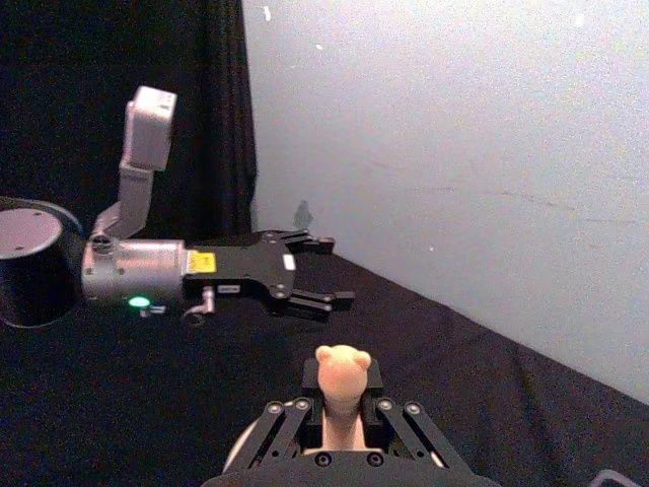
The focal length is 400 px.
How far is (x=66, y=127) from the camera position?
0.79 metres

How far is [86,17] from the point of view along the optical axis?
76.5 centimetres

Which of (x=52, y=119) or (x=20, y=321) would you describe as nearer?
(x=20, y=321)

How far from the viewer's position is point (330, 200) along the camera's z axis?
768mm

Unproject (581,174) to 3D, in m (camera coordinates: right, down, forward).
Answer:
(0.271, -0.073, 0.413)

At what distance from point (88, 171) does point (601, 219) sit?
0.90 meters

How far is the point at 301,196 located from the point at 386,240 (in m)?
0.25

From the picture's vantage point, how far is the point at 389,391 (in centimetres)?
40.8

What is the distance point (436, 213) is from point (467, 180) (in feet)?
0.23

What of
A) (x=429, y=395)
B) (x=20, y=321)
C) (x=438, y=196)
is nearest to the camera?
(x=20, y=321)

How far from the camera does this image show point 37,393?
0.39 meters

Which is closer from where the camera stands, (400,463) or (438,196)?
(400,463)

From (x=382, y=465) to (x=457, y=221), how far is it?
1.611 ft

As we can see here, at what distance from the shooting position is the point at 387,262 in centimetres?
67.2

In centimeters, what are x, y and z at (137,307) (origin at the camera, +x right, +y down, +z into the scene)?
(-15.7, 5.5, 33.7)

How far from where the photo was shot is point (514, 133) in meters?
0.46

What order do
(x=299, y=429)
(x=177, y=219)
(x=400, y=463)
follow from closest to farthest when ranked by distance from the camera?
(x=400, y=463) < (x=299, y=429) < (x=177, y=219)

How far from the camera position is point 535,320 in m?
0.48

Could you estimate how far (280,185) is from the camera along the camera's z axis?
2.966 feet

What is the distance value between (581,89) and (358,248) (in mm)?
416

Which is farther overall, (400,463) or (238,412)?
(238,412)

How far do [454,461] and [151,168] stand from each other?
9.54 inches

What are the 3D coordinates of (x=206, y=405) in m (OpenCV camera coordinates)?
(-0.111, 0.156, 0.383)
